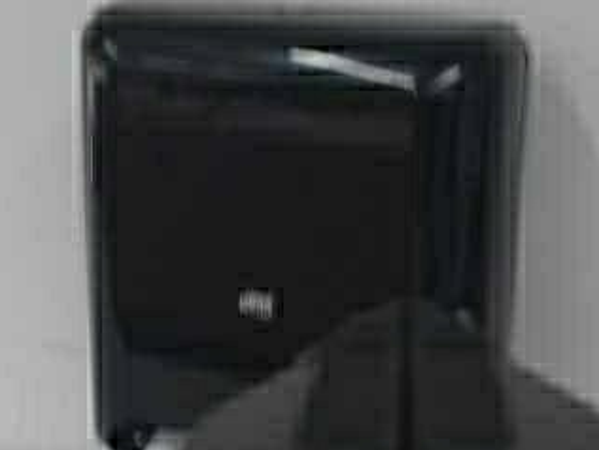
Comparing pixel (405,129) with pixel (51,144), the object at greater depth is pixel (51,144).
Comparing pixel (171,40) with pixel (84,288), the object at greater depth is pixel (84,288).
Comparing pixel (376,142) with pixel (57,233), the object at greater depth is pixel (57,233).
